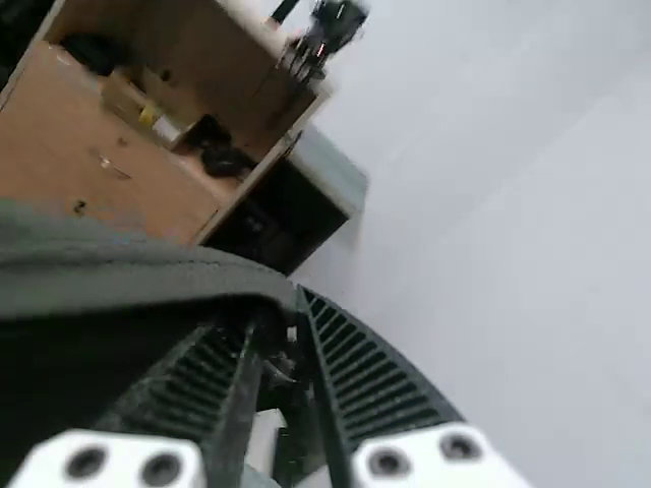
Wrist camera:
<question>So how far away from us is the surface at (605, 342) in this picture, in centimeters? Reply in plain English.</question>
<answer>From the viewpoint of this photo, the surface at (605, 342) is 87.9 cm away.</answer>
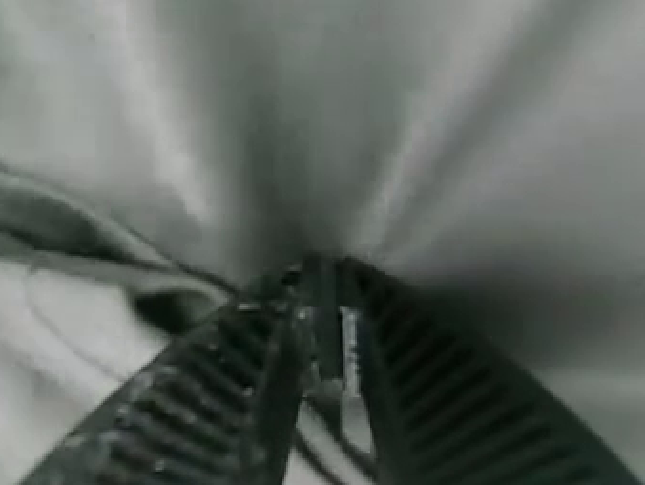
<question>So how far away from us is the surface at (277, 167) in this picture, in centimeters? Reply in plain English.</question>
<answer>From the viewpoint of this photo, the surface at (277, 167) is 12.5 cm away.</answer>
